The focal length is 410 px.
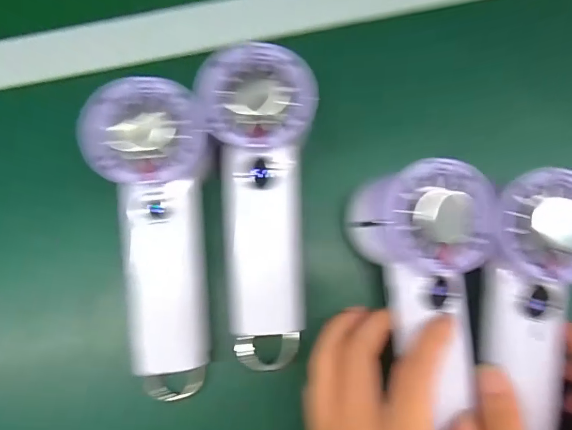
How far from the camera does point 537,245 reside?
23.4 cm

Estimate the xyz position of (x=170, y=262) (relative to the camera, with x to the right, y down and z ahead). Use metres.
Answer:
(-0.074, 0.030, 0.262)

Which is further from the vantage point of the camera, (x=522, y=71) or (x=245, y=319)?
(x=522, y=71)

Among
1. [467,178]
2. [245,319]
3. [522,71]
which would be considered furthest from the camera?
[522,71]

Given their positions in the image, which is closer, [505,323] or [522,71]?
[505,323]

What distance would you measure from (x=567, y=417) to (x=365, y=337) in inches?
4.99

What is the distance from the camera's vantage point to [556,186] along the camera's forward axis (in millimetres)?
237

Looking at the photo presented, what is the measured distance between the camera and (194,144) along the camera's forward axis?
0.818ft

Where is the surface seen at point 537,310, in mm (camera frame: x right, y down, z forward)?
(148, 56, 242)

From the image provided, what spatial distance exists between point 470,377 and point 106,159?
25.3cm

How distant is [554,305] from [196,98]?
0.245 meters

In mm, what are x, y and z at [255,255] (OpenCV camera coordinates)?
(-20, 26, 265)

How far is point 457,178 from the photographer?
0.239m

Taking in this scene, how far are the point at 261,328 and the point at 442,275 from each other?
0.116 metres

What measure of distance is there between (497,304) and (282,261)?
0.134 metres

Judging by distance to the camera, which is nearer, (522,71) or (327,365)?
(327,365)

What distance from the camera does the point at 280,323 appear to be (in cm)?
26.3

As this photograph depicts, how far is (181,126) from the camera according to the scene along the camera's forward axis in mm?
244

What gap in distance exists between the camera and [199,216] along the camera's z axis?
0.269m

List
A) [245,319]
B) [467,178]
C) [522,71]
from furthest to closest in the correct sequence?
1. [522,71]
2. [245,319]
3. [467,178]

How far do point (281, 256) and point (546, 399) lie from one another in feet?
0.578

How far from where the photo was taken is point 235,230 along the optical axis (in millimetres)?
264

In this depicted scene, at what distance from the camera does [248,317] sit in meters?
0.264
